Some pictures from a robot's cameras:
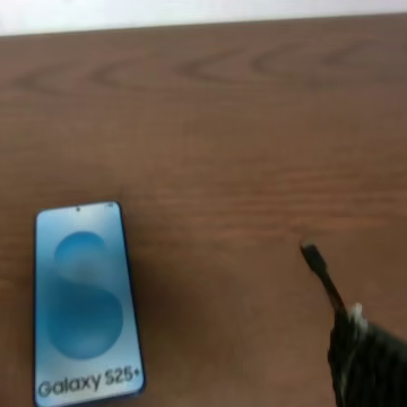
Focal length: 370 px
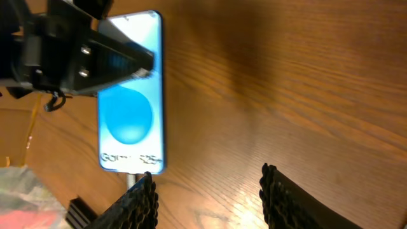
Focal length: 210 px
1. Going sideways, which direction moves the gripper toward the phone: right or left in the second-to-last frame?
left
